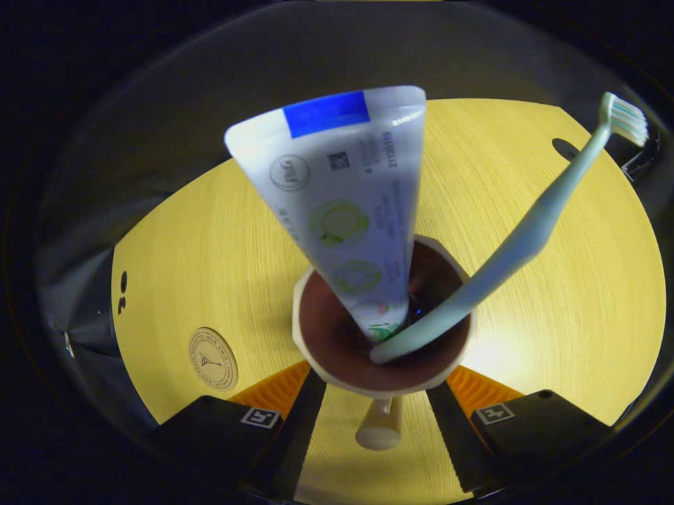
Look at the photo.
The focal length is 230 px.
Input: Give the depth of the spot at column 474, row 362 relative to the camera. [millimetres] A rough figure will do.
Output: Somewhere near 137 millimeters.
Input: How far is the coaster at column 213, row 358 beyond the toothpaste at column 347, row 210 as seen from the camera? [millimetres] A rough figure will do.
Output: 154 millimeters behind.
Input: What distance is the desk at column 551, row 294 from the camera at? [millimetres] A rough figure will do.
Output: 128 millimeters from the camera.
